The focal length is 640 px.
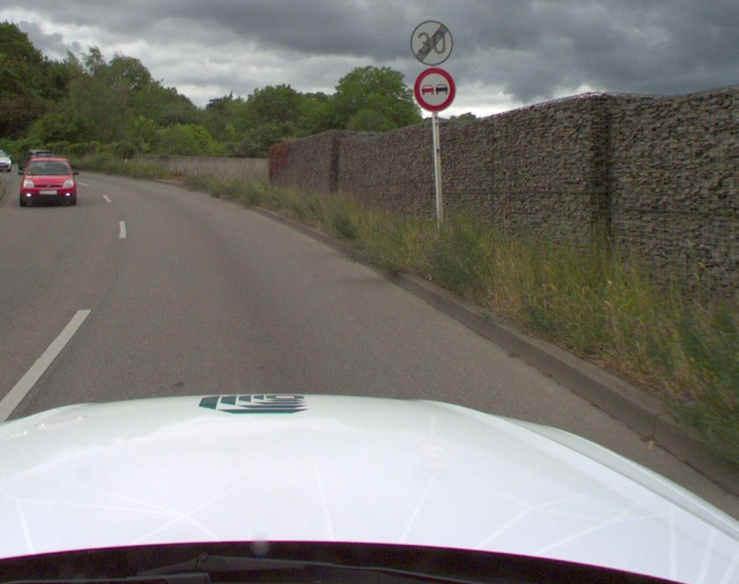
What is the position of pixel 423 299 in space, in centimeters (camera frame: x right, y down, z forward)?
(50, 5, 703)

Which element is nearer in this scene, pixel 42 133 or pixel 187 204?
pixel 187 204

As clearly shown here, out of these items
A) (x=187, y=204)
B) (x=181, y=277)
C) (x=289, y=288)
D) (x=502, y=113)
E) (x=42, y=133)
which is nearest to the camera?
(x=289, y=288)

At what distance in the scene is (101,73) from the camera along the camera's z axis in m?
55.7

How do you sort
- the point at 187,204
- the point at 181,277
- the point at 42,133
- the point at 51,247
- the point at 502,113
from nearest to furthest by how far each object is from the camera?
the point at 181,277 < the point at 502,113 < the point at 51,247 < the point at 187,204 < the point at 42,133

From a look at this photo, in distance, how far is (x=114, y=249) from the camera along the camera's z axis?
33.9ft

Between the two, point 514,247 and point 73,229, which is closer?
point 514,247

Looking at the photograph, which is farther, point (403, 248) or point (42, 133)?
point (42, 133)

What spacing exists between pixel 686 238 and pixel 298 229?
25.8 ft

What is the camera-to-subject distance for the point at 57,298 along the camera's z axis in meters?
6.69

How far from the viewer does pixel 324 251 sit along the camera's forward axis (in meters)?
10.2

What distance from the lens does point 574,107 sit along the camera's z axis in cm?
718

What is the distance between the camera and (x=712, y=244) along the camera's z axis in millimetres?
5977

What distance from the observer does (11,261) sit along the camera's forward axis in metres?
9.06

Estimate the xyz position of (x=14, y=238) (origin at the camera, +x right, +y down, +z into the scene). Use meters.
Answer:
(-6.79, -0.87, 11.38)

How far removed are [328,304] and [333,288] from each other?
858 millimetres

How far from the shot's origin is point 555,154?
300 inches

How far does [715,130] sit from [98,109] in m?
58.4

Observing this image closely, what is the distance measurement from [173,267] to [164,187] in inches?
780

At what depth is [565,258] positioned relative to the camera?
5.71 m

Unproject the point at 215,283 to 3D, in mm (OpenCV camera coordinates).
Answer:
(-1864, -75, 7645)

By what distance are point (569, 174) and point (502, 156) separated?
1438 mm

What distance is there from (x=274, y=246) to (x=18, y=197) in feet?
47.7
